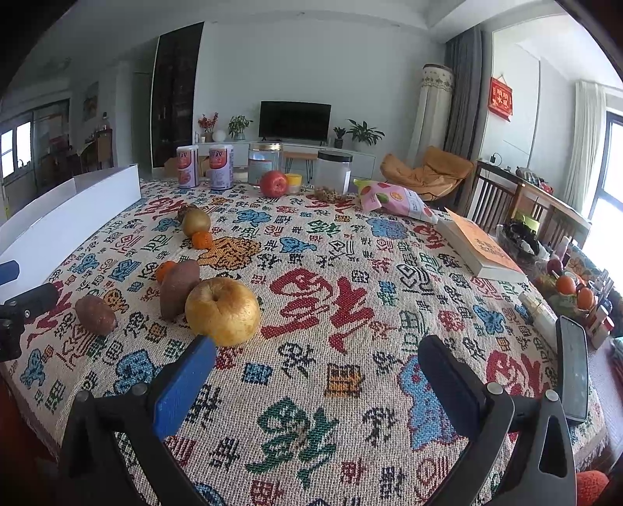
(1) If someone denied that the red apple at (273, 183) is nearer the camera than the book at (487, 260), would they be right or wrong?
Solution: right
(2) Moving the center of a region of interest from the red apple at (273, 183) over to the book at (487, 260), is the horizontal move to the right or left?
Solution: right
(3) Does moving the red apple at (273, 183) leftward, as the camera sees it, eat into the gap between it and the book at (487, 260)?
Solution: no
